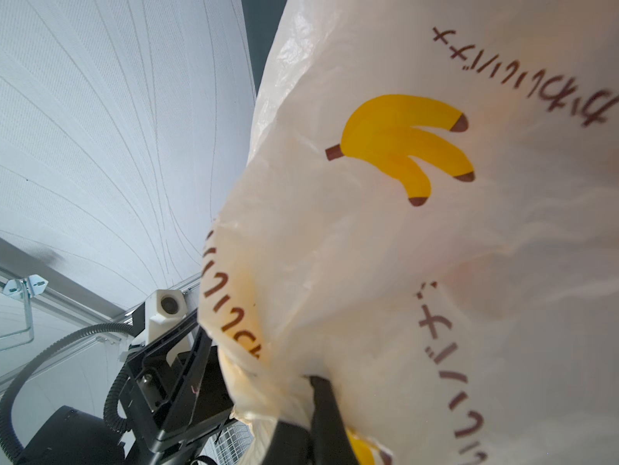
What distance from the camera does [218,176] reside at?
0.673 meters

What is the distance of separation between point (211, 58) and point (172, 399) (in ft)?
1.698

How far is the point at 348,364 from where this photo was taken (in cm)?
10.1

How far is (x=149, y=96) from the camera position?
18.25 inches

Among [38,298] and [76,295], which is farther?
[76,295]

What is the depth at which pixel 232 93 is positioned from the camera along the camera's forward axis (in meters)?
0.550

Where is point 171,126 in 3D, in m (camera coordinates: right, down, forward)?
(-0.280, -0.202, 0.522)

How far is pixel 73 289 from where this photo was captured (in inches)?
24.64

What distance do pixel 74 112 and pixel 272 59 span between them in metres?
0.445

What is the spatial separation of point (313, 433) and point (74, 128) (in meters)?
0.576

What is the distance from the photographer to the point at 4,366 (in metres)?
0.670

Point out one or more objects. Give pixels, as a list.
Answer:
- cream plastic bag (429, 262)

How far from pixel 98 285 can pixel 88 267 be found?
73mm

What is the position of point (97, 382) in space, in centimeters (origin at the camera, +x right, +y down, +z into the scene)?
(-59.8, 39.4, 74.0)

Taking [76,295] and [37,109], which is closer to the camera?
[37,109]

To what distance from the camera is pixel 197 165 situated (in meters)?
0.616

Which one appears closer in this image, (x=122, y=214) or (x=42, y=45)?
(x=42, y=45)

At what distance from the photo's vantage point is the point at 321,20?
147mm
